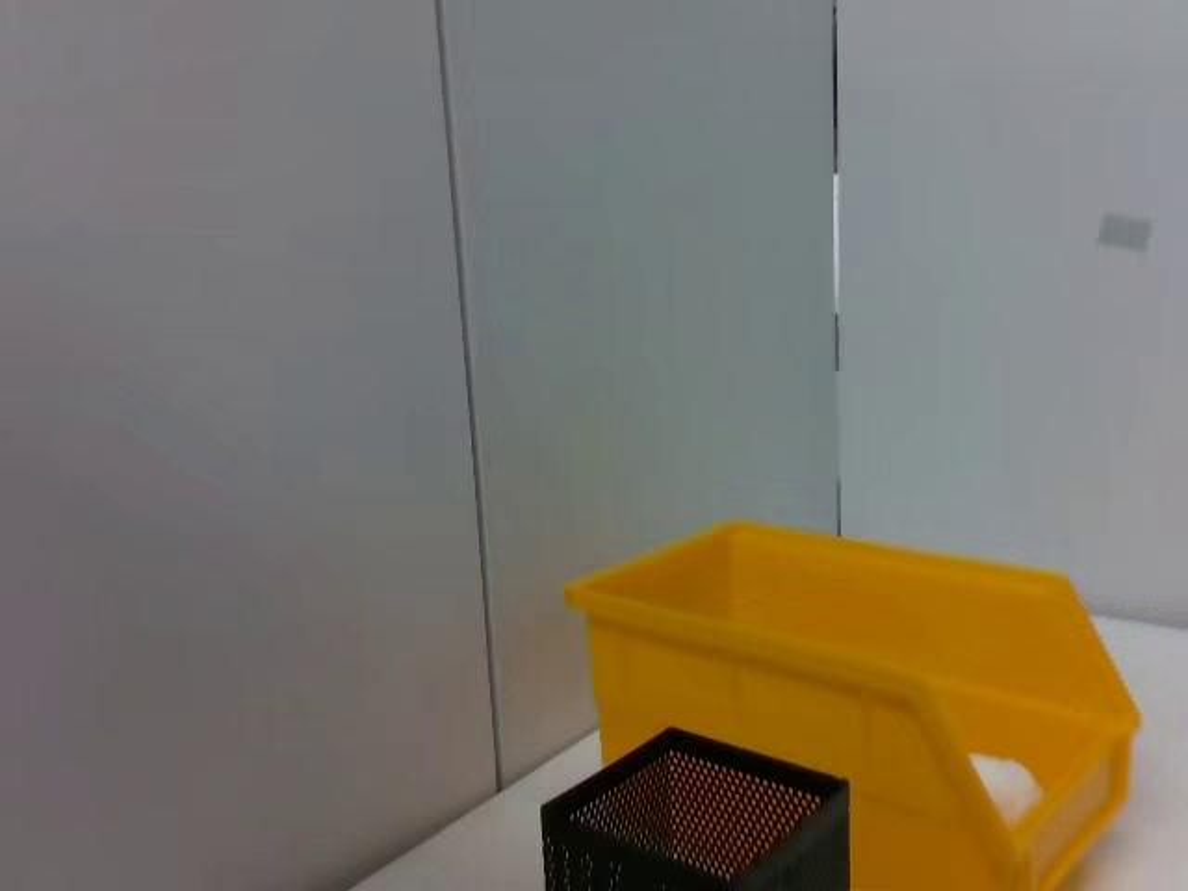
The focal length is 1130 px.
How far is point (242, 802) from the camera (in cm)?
47.4
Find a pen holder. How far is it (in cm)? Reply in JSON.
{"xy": [697, 817], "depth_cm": 40.6}
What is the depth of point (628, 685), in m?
0.529
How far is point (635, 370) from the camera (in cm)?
66.9
